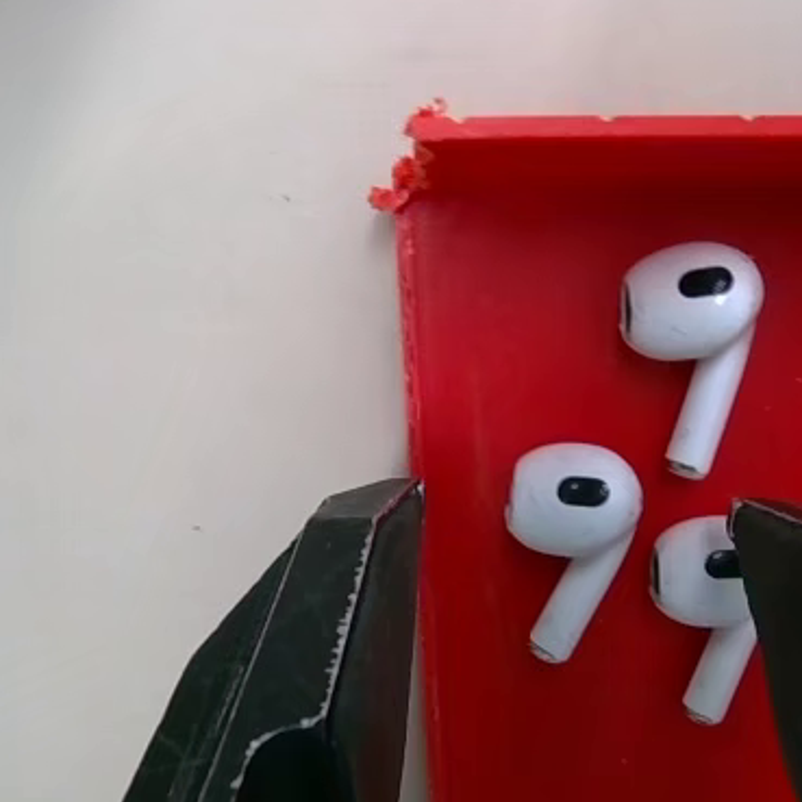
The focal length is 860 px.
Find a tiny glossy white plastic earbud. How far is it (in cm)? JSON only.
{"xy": [692, 298], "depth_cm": 11.0}
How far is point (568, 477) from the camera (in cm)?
10.9
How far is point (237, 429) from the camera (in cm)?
11.4
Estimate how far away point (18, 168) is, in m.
0.107
